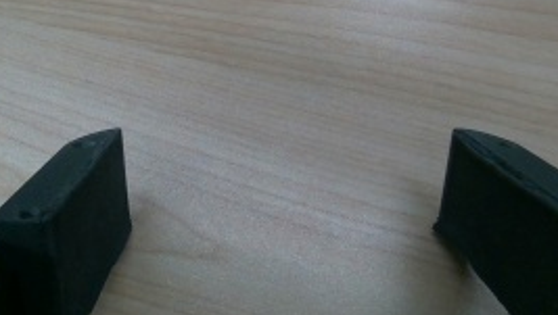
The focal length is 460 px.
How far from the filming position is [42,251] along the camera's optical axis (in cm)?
6.0

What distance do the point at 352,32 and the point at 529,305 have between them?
0.283 ft

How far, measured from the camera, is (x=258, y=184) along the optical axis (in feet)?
0.362

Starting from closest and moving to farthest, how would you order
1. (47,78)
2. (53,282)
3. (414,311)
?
1. (53,282)
2. (414,311)
3. (47,78)

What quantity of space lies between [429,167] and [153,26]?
0.086 metres

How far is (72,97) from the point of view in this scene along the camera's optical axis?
0.387ft

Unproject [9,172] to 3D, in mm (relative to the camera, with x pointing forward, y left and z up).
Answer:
(108, 66, -4)

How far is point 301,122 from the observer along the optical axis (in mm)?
119

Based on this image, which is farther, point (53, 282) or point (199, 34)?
point (199, 34)

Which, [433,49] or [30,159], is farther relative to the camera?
[433,49]

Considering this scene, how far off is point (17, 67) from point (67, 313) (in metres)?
0.085

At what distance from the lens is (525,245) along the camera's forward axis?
0.072m

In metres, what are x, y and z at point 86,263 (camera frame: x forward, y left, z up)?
(0.071, 0.031, -0.017)

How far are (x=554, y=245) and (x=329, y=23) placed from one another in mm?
88

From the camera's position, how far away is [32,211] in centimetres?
6.0

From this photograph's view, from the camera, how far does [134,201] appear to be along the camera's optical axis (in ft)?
0.350

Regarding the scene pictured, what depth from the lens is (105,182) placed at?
0.078m

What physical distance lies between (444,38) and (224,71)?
0.064 meters

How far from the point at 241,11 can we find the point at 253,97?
0.031 metres

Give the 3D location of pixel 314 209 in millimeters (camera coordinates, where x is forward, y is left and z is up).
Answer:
(108, -8, -12)

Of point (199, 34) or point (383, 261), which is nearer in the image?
point (383, 261)

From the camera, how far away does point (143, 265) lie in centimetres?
10.0

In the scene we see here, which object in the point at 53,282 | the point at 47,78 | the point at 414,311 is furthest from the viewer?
the point at 47,78
